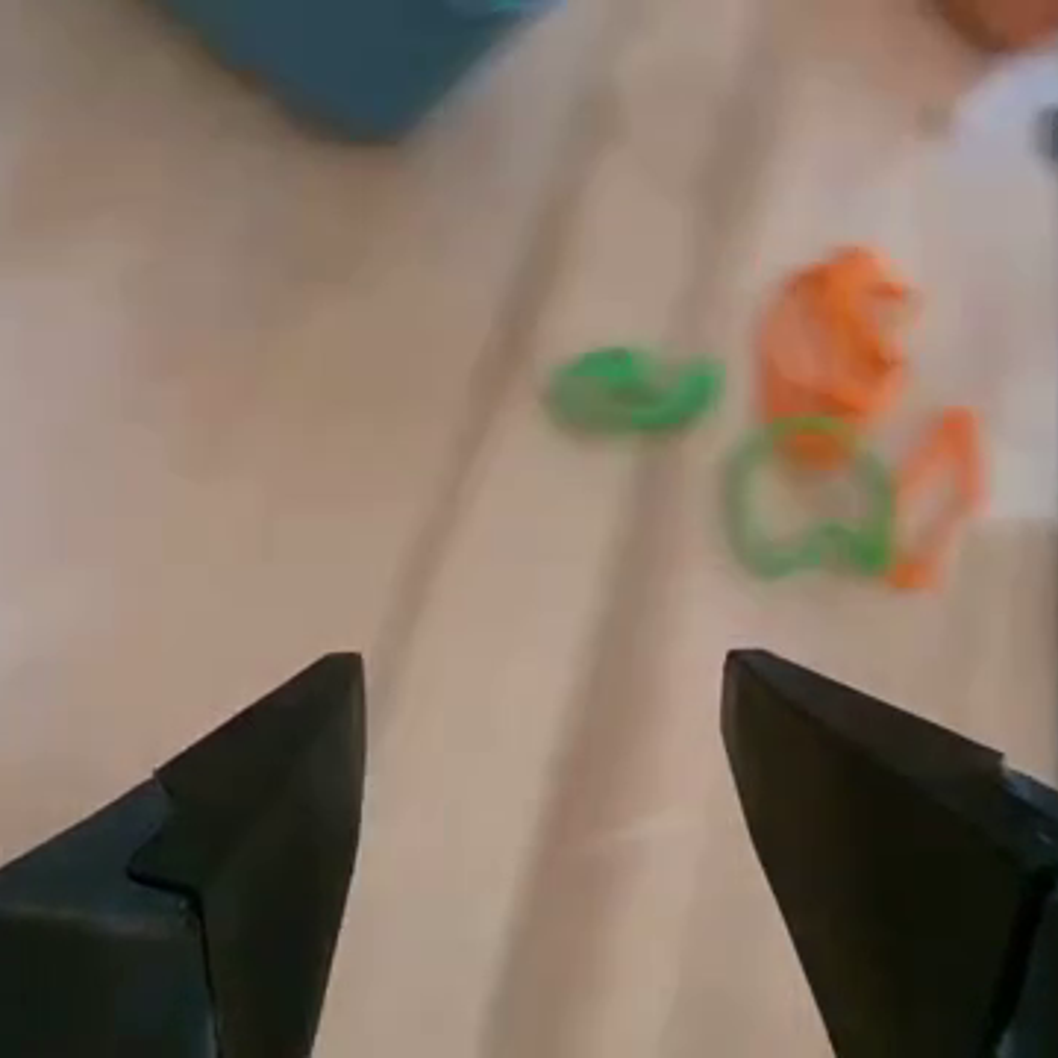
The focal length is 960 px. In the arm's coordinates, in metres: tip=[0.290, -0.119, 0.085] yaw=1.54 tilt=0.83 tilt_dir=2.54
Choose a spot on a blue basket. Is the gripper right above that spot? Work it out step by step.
Blue basket: pixel (362, 60)
Spot straight below the gripper: (264, 765)
Error right in the picture ~ 0.000 m
Error up in the picture ~ 0.145 m
Picture right, in the arm's axes = (cos(yaw), sin(yaw)) = (cos(1.54), sin(1.54)) = (0.031, 1.000)
Picture up, in the arm's axes = (-sin(yaw), cos(yaw)) = (-1.000, 0.031)
Move = error right * picture right + error up * picture up = 0.000 * (0.031, 1.000) + 0.145 * (-1.000, 0.031) = (-0.145, 0.004) m
New position = tip + move = (0.290, -0.119) + (-0.145, 0.004) = (0.145, -0.115) m
Distance to move = sqrt((-0.145)**2 + 0.004**2) = 0.145 m
Lined up (within 0.02 m)? 0.145 >= 0.02, so no
